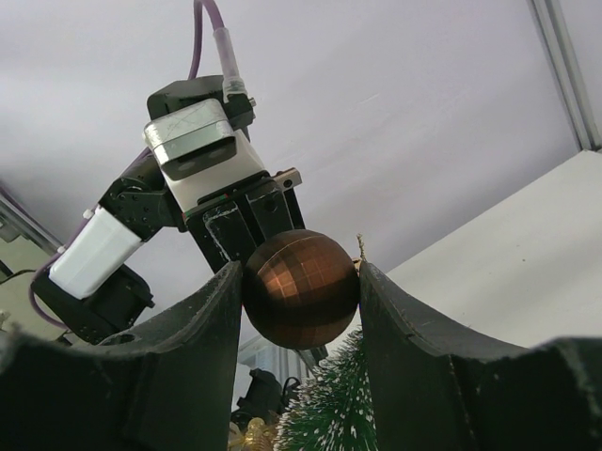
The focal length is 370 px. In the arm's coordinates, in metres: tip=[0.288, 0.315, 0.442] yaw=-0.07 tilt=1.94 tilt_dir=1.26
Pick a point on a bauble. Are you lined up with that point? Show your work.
Bauble: pixel (301, 302)
Where the gripper would land if lowered vertically: (302, 269)
Error right in the image ≈ -0.001 m
Error up in the image ≈ -0.020 m
Image right, in the arm's axes = (cos(yaw), sin(yaw)) = (cos(-0.07), sin(-0.07)) = (0.998, -0.070)
Image up, in the arm's axes = (-sin(yaw), cos(yaw)) = (0.070, 0.998)
Move = error right · image right + error up · image up = -0.001 · (0.998, -0.070) + (-0.020) · (0.070, 0.998) = (-0.002, -0.020) m
New position = tip + move = (0.288, 0.315) + (-0.002, -0.020) = (0.286, 0.295) m
Distance to move = √((-0.002)² + (-0.020)²) = 0.02010 m
Lined up (within 0.02 m)? 0.02010 ≥ 0.02, so no
